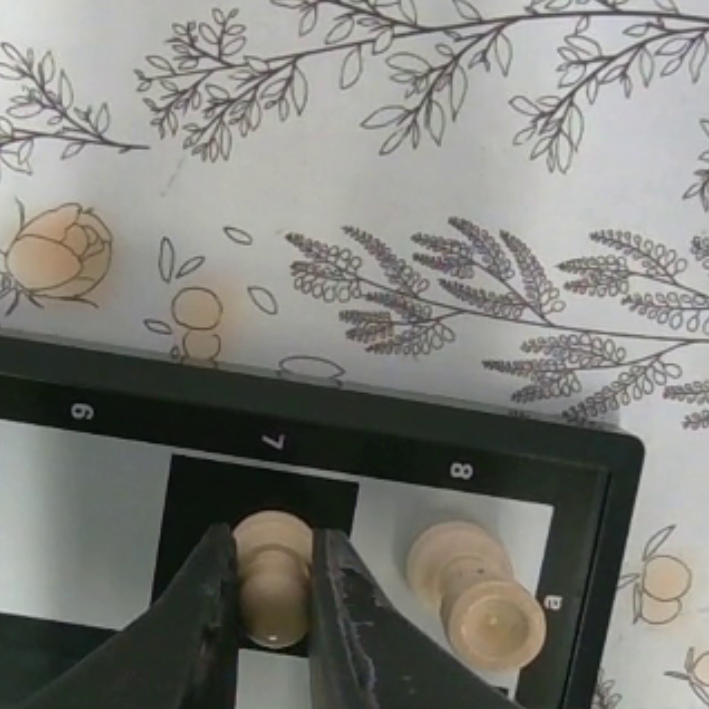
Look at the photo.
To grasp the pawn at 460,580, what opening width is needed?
1.2 cm
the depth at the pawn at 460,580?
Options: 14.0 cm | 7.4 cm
14.0 cm
